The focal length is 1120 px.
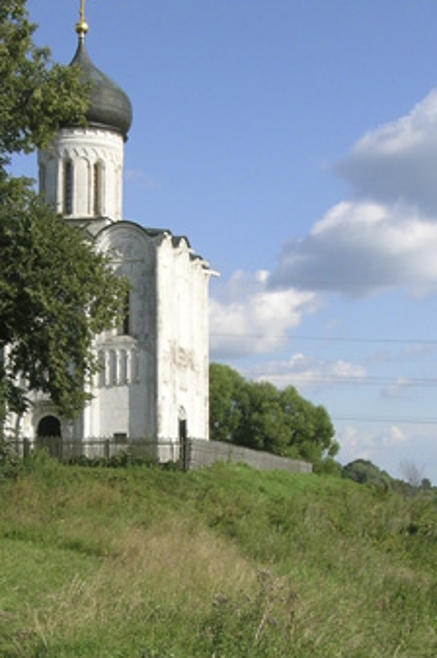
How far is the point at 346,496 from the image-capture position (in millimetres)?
33574

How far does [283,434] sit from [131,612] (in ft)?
199

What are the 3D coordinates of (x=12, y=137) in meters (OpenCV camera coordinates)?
(-5.31, -4.91, 28.93)

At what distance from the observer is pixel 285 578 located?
1255 cm

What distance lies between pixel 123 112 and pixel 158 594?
32.7m

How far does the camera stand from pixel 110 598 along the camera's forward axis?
426 inches

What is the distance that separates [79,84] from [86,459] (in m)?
11.2

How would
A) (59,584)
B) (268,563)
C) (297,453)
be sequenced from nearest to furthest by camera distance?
(59,584) < (268,563) < (297,453)

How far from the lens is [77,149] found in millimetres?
41820

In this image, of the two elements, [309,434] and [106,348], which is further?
[309,434]

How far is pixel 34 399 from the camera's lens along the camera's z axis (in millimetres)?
39084

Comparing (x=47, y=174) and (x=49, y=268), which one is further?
(x=47, y=174)

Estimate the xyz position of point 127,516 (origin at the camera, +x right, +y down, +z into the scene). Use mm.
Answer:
(-1817, 3750, 22135)

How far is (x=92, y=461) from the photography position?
33.7 metres

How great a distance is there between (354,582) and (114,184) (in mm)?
26707

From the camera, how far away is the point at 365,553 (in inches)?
865

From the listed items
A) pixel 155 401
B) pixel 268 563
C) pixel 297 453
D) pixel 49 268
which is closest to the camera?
pixel 268 563

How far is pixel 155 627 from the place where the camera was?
9810 millimetres

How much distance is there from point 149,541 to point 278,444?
2107 inches

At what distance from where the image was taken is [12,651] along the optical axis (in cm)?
963

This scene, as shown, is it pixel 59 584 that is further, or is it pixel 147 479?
pixel 147 479

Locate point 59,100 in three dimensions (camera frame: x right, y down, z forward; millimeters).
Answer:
(-4105, -5860, 29048)

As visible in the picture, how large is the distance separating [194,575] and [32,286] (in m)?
14.7
